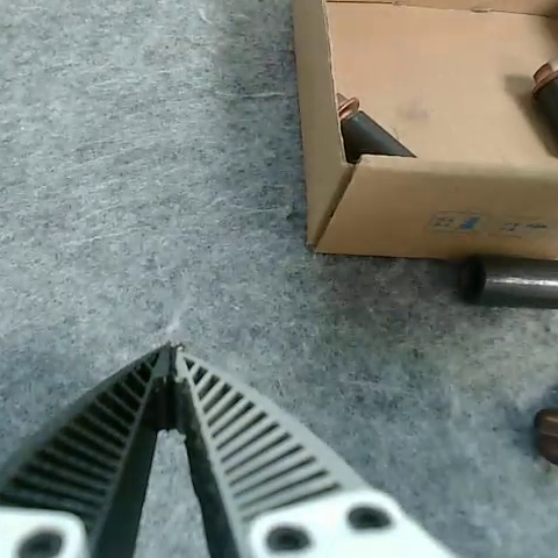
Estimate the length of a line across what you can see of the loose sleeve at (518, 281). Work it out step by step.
True span ≈ 1.7 cm
Edges: (517, 307), (519, 258)
Span in the image = sqrt((519 - 517)^2 + (307 - 258)^2) = 49 px
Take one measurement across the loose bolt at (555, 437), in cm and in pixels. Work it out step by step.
True span ≈ 1.7 cm
Edges: (555, 408), (555, 464)
Span in the image = 464 - 408 = 56 px
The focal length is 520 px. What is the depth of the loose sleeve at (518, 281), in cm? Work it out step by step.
Depth = focal length * true span / span in the image = 520 * 1.7 / 49 = 18.0 cm
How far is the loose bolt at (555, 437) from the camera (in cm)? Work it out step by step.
Depth = focal length * true span / span in the image = 520 * 1.7 / 56 = 15.8 cm
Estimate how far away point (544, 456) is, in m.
0.169
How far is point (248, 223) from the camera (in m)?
0.205
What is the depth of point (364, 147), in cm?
20.3
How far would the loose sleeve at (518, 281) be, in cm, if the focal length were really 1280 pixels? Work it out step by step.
Depth = focal length * true span / span in the image = 1280 * 1.7 / 49 = 44.4 cm
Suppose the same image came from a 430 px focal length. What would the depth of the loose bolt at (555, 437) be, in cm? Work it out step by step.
Depth = focal length * true span / span in the image = 430 * 1.7 / 56 = 13.1 cm
